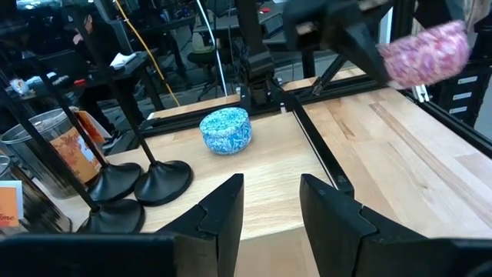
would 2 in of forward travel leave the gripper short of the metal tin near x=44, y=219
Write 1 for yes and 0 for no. 1
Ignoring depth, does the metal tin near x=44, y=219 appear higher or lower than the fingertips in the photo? lower
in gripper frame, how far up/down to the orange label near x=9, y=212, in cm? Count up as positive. -6
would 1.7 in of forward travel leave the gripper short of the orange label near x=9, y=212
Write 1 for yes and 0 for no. 1
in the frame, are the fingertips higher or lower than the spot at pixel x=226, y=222 higher
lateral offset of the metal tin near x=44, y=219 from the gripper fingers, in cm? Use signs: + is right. -20
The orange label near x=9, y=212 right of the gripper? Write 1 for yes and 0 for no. 0
